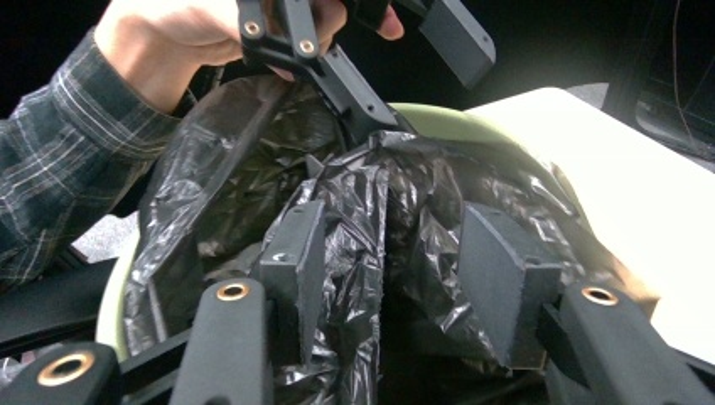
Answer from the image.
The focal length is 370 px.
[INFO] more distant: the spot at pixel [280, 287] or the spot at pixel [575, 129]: The spot at pixel [575, 129].
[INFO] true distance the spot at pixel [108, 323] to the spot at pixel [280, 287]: 11 cm.
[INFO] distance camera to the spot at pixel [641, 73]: 131 cm.
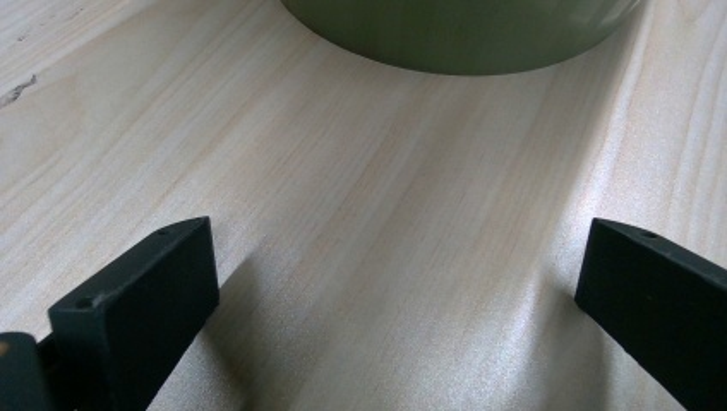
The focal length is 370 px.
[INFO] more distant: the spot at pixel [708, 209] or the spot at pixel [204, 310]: The spot at pixel [708, 209].
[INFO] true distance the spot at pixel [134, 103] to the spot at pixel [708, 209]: 19 cm.
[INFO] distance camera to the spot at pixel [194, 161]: 12 cm.
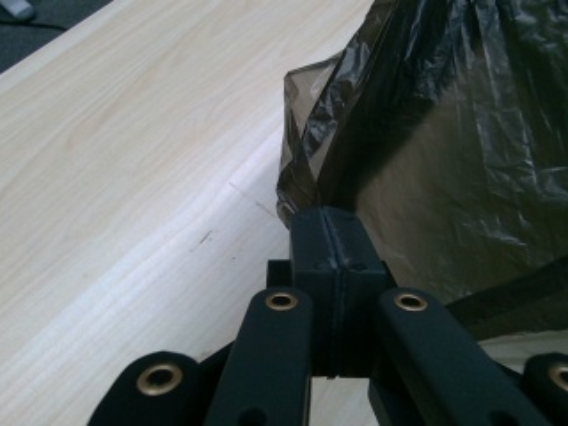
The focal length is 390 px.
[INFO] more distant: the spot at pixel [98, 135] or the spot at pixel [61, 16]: The spot at pixel [61, 16].
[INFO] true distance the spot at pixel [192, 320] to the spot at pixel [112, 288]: 6 cm.
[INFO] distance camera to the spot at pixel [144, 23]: 37 cm.
